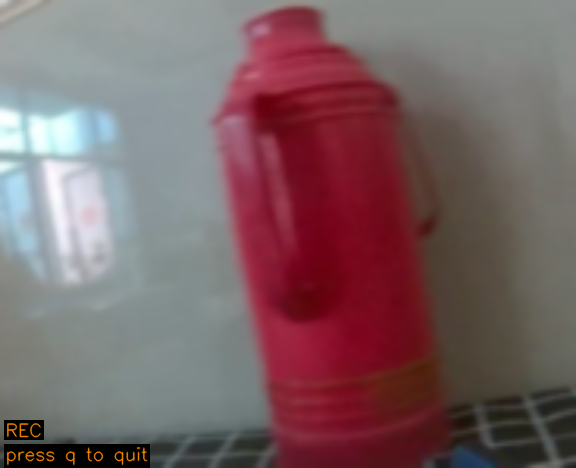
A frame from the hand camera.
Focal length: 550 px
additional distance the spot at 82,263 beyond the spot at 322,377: 21 centimeters.
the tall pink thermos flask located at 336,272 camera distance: 38 centimeters.
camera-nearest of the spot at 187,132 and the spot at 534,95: The spot at 534,95.
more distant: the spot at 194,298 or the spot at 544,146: The spot at 194,298.
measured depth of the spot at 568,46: 47 centimeters.
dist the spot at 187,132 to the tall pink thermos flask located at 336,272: 26 centimeters.
